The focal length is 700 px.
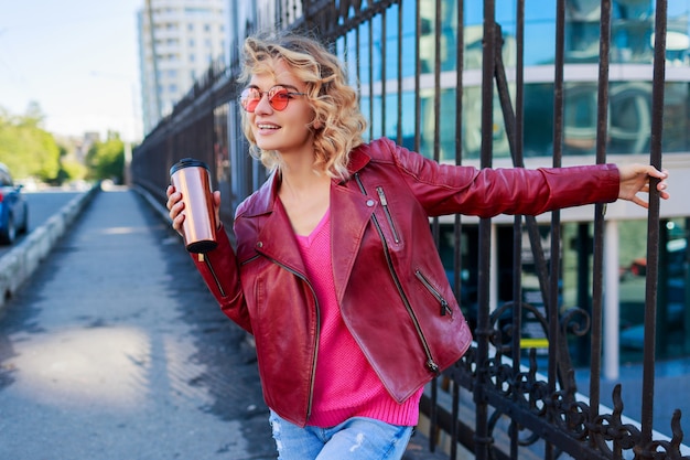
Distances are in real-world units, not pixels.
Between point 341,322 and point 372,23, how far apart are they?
2.28m

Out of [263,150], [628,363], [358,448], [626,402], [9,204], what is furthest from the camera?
[628,363]

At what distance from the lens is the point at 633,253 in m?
16.6

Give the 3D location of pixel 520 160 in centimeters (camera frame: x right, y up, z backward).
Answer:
(74, 29, -295)

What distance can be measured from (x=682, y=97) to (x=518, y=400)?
13.8 m

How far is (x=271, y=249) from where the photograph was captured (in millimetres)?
2139

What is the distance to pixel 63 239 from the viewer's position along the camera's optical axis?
14758 millimetres

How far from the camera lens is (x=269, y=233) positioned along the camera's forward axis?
2174mm

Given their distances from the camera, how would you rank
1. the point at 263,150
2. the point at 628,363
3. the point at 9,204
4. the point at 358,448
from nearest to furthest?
1. the point at 358,448
2. the point at 263,150
3. the point at 9,204
4. the point at 628,363

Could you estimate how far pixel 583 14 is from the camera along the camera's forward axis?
47.9 ft

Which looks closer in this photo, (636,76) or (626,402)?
(626,402)

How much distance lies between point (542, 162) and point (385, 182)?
13.1m

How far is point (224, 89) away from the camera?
23.6 feet

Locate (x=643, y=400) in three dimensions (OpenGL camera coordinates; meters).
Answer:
(0.96, -0.55, -2.25)

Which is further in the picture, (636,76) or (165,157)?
(165,157)

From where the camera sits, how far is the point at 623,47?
14898mm

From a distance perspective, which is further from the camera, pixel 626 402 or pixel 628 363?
pixel 628 363

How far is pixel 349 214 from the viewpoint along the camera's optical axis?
209 centimetres

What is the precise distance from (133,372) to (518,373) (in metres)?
3.39

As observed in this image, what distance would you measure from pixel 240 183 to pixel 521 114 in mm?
4521

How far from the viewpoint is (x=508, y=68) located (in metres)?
13.8

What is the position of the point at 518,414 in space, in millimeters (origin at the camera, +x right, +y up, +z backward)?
(722, -766, -2908)

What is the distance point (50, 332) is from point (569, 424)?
17.7ft
